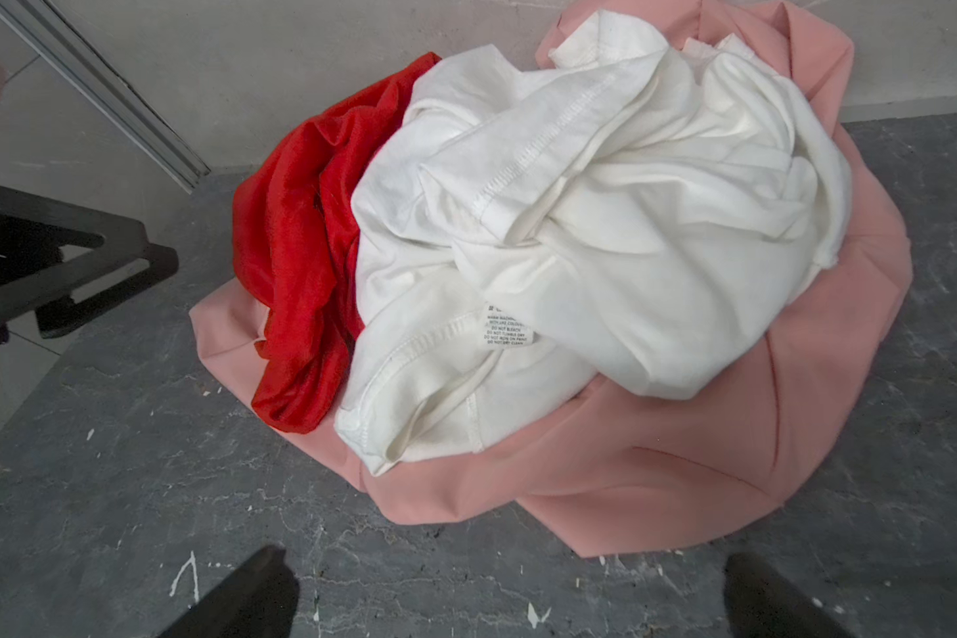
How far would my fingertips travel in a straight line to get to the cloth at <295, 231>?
0.225 m

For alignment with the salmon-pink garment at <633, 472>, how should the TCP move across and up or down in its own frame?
0.059 m right, then 0.062 m down

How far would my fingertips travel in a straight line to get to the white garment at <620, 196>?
0.150 m

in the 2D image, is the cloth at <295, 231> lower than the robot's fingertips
no

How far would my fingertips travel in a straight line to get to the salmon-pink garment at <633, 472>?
0.121 m

